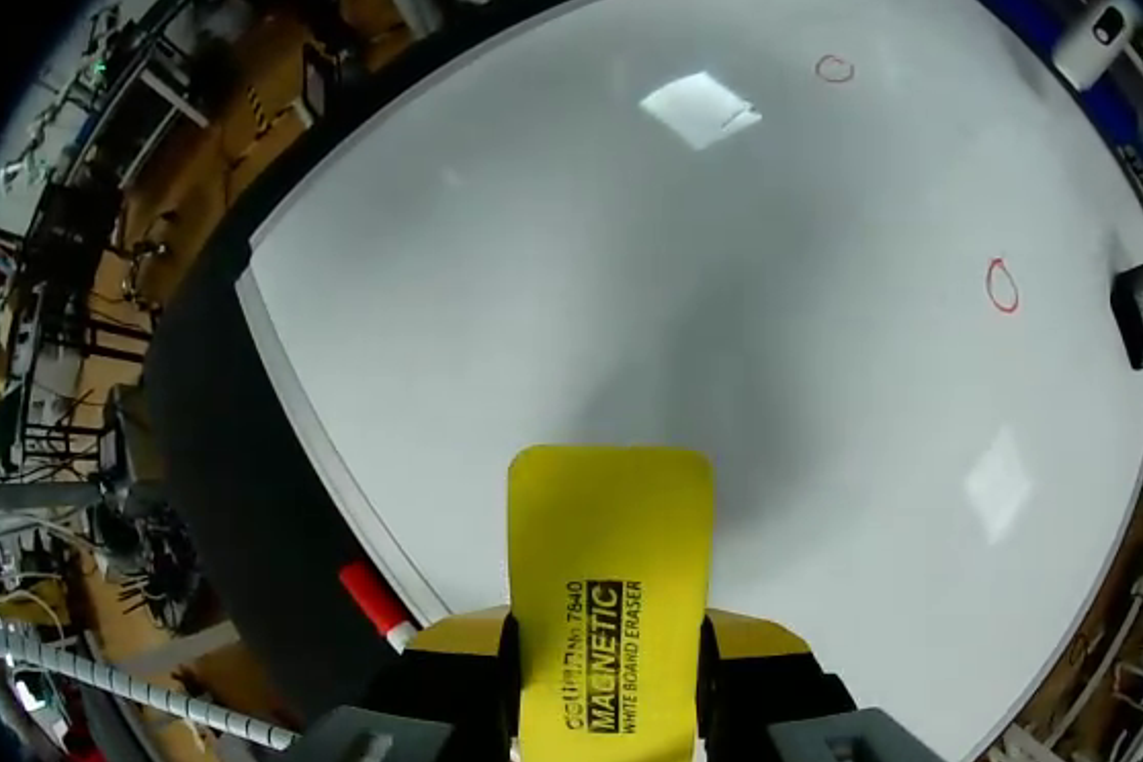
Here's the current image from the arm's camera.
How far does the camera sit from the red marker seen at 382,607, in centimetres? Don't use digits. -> Seventeen centimetres.
